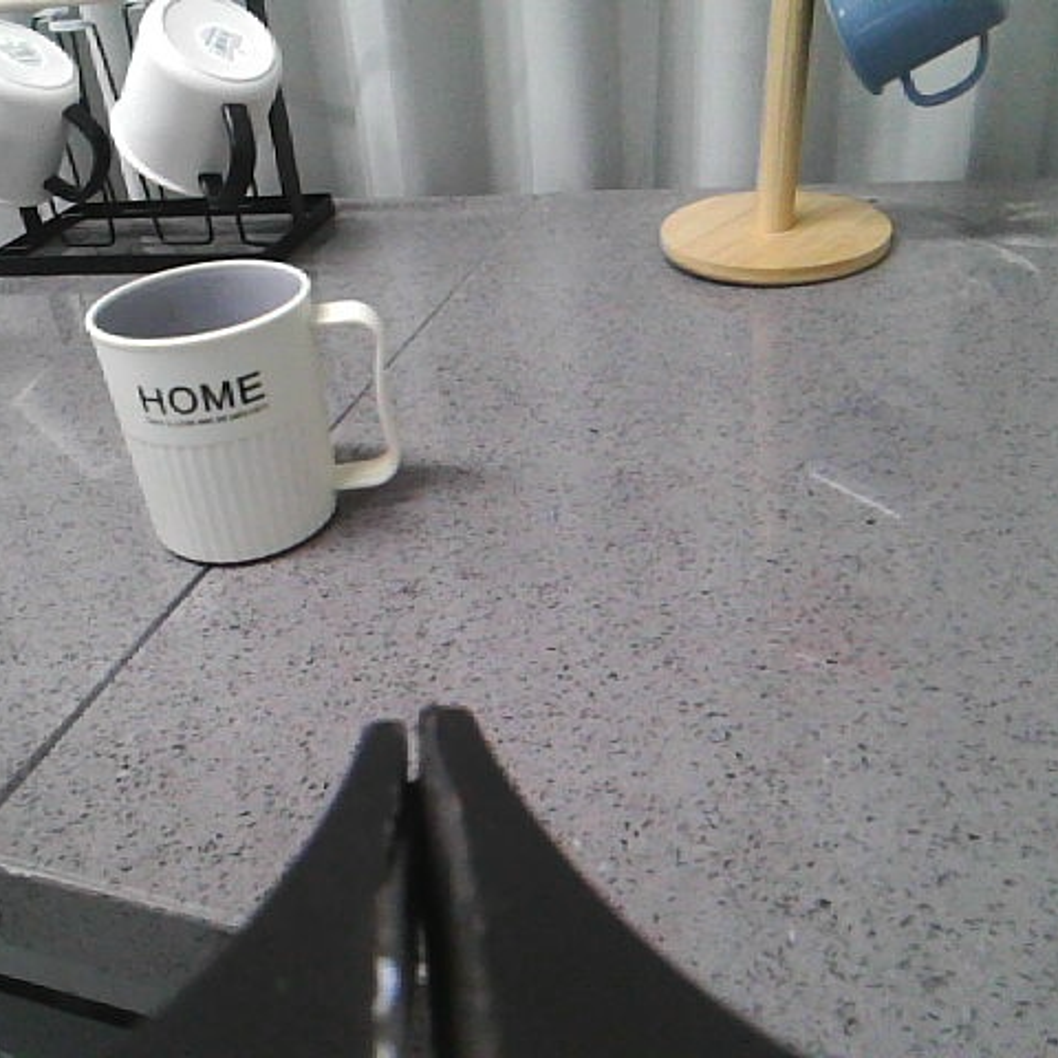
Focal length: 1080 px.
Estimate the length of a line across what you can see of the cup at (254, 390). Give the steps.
Physical span ≈ 11.6 cm
Edge pixels: (212, 263), (305, 541)
Span in pixels = sqrt((305 - 212)^2 + (541 - 263)^2) = 293 px
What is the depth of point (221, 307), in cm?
43.4
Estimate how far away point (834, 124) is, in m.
0.730
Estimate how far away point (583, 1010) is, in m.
0.064
